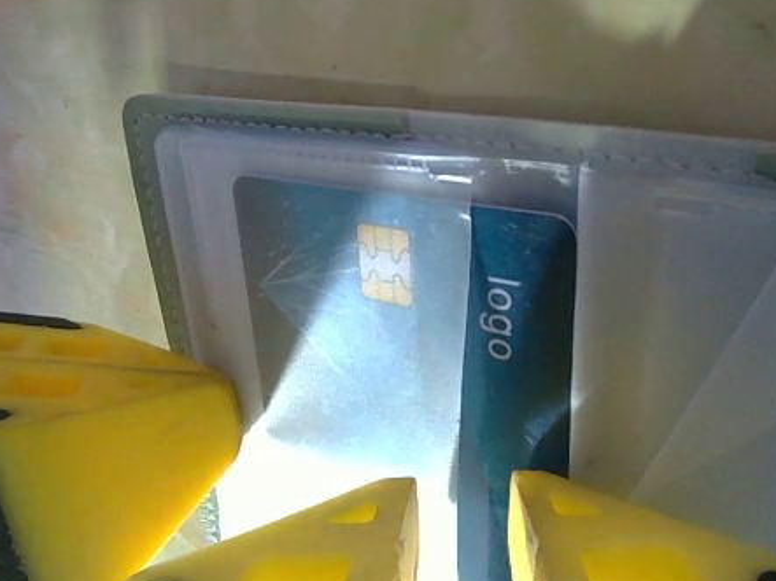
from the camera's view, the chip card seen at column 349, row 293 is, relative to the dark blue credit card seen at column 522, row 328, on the left.
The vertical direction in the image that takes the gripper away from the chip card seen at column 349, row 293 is down.
